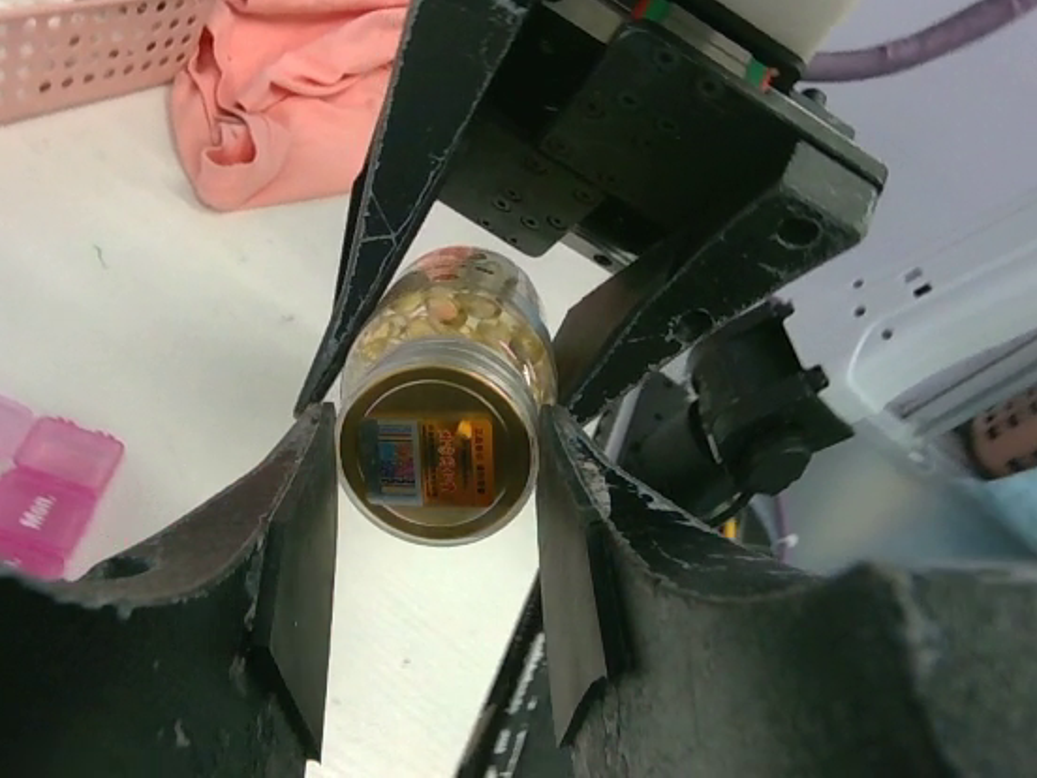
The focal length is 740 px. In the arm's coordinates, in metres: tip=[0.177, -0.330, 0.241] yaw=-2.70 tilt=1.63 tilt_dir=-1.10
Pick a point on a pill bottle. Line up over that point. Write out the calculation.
Pill bottle: pixel (449, 373)
Spot straight below the gripper: (439, 420)
Offset right in the image ≈ -0.006 m
Offset up in the image ≈ -0.003 m
Image right, in the arm's axes = (cos(yaw), sin(yaw)) = (cos(-2.70), sin(-2.70)) = (-0.904, -0.427)
Image up, in the arm's axes = (-sin(yaw), cos(yaw)) = (0.427, -0.904)
Move = offset right × image right + offset up × image up = -0.006 × (-0.904, -0.427) + (-0.003) × (0.427, -0.904) = (0.004, 0.005) m
New position = tip + move = (0.177, -0.330) + (0.004, 0.005) = (0.181, -0.325) m
Length of the move = √(0.004² + 0.005²) = 0.006 m
Lined up already (within 0.02 m)? 0.006 < 0.02, so yes
